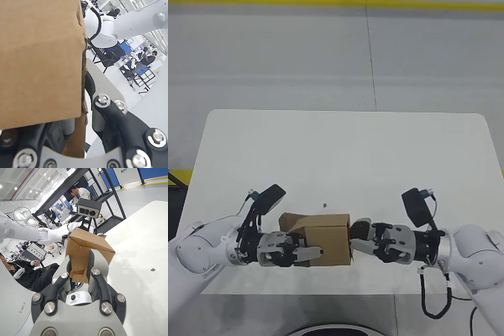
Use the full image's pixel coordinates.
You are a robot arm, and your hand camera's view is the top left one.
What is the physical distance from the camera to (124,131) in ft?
0.253

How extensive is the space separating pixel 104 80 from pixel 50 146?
5.3 centimetres

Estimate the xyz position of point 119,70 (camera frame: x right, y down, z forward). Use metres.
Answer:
(1.209, -0.456, 5.135)

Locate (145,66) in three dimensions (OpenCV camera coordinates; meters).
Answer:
(2.048, -0.581, 5.024)

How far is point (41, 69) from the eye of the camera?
0.253ft

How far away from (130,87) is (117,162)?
199.05 inches

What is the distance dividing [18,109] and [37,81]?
0.015 metres

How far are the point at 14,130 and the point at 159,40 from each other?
6.098 metres

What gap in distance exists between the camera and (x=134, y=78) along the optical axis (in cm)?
517.3

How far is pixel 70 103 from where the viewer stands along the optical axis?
0.236 feet

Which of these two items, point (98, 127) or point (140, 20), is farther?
point (140, 20)

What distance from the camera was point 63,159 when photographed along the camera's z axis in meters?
0.067

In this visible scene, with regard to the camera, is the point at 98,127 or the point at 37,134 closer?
the point at 37,134

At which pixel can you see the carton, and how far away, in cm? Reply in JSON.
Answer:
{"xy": [8, 70], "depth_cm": 7.8}

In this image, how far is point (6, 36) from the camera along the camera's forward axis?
0.087 meters

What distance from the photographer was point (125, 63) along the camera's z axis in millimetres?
5039

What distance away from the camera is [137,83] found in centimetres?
519.6

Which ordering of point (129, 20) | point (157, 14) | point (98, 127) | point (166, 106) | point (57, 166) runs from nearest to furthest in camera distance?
point (57, 166)
point (98, 127)
point (166, 106)
point (157, 14)
point (129, 20)
